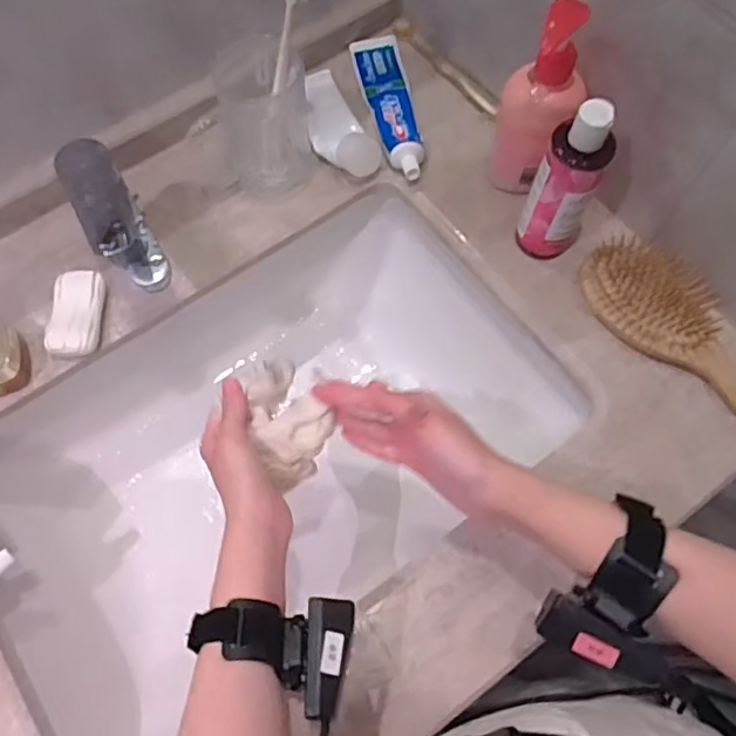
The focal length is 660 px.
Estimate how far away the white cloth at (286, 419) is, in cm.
49.3
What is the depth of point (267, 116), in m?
0.578
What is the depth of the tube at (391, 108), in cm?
68.6
